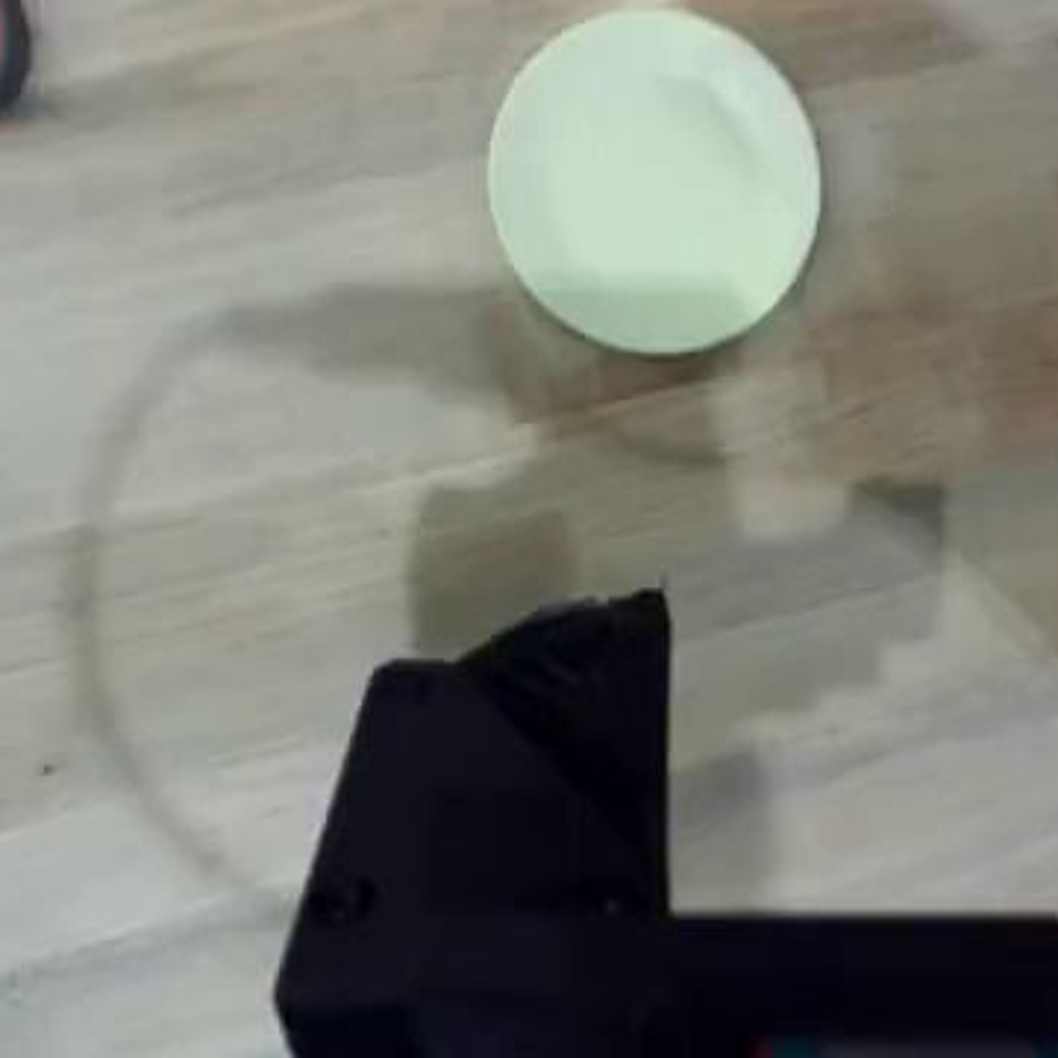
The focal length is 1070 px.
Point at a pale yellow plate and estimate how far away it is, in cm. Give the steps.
Position in the image: (653, 180)
Edges: (486, 182), (821, 182)
Apparent size = 821 − 486 = 335 px
Actual size ≈ 11.6 cm
Distance = focal length × actual size ÷ apparent size = 1070 × 11.6 ÷ 335 = 37.1 cm
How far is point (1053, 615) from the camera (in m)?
0.42
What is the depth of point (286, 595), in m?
0.37
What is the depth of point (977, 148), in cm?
39.3
